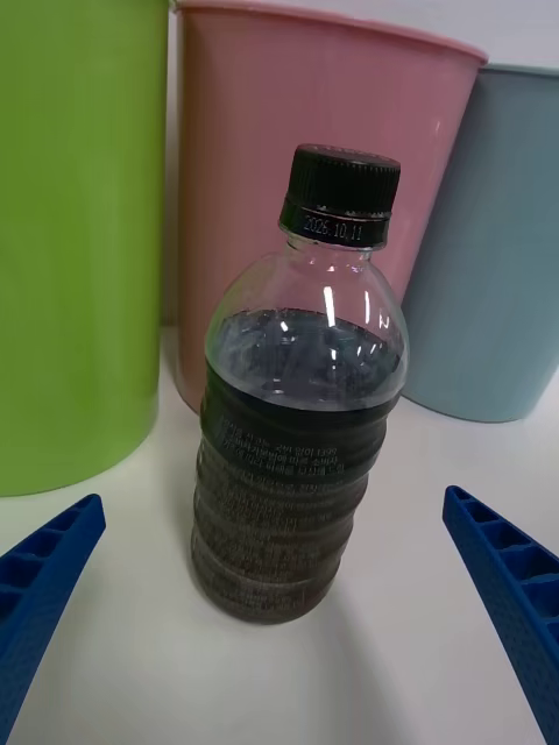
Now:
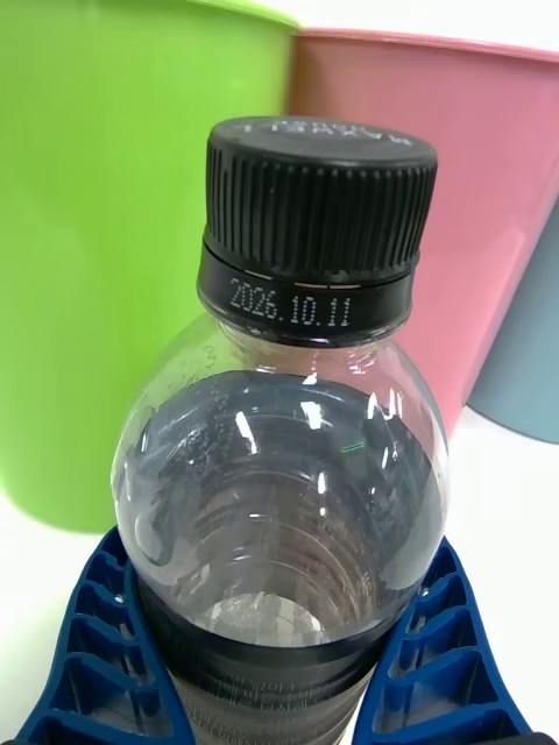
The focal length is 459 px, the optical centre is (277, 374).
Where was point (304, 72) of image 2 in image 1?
[187, 42]
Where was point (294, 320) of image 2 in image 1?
moved
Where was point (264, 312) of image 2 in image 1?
moved
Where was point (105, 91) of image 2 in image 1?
out of view
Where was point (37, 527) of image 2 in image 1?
out of view
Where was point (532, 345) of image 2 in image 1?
[438, 324]
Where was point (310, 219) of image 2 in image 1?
moved
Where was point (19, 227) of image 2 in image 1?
out of view
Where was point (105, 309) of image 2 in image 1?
out of view
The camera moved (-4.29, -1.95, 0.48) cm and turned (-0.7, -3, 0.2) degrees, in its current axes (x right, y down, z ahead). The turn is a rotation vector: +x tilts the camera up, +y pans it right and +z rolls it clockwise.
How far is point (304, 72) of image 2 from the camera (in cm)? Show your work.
In image 1: (187, 42)
Lens distortion: small
With the camera's turn undone = (187, 42) rotated by (0.7, 3, -0.2) degrees = (210, 37)
Parallax in x = 210 - 304 = -94 px
Pixels from centre = 210 - 277 = -67 px
Depth = (focal length × move right - pixels from centre × move ahead) / parallax = (459 × (-4.29) - (-67) × 0.48) / (-94) = (-1969.11 - (-32.16)) / (-94) = -1936.95 / (-94) = 20.6 cm
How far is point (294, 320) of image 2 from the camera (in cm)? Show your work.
In image 1: it moved, so can't triangulate
Depth ≈ 6.8 cm
